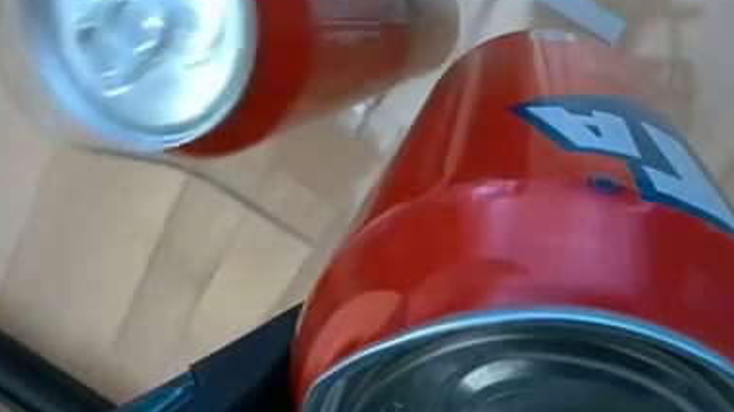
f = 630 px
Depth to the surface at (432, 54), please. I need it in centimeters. 23.5 centimeters from the camera.
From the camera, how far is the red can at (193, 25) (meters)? About 0.136 meters.
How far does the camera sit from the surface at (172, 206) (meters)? The camera is 0.292 meters from the surface at (172, 206).
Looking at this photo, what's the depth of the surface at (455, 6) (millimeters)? Estimated at 230 millimeters.
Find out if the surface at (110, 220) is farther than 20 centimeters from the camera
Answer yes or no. Yes.
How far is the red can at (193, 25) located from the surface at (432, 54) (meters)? It's about 0.118 meters.
